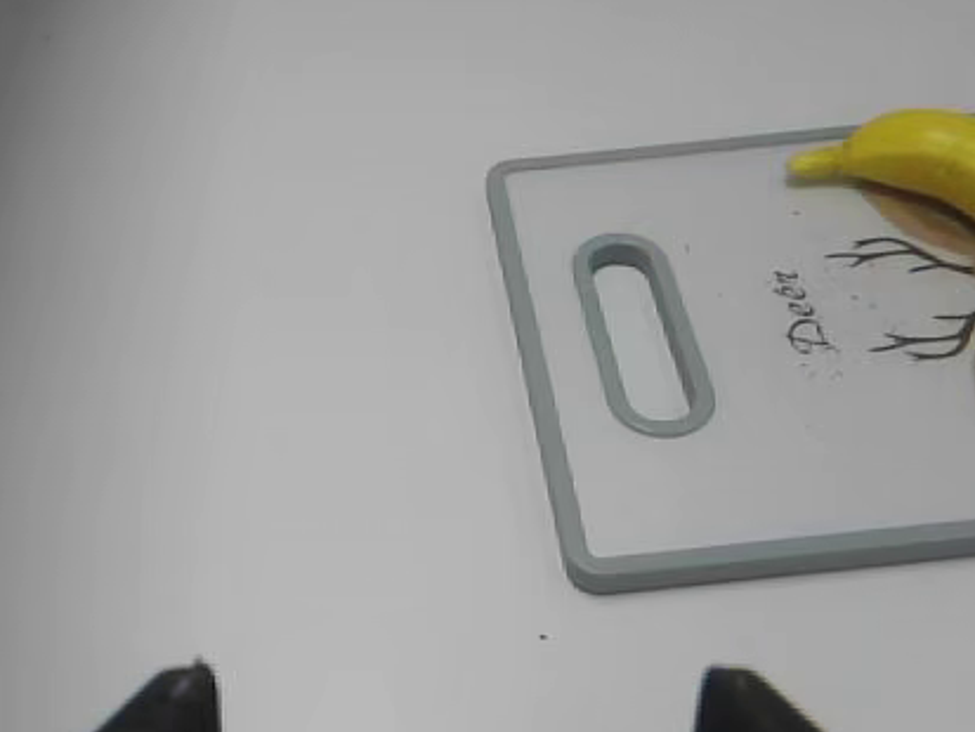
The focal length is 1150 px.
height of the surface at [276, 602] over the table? 0.0cm
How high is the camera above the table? 33.6cm
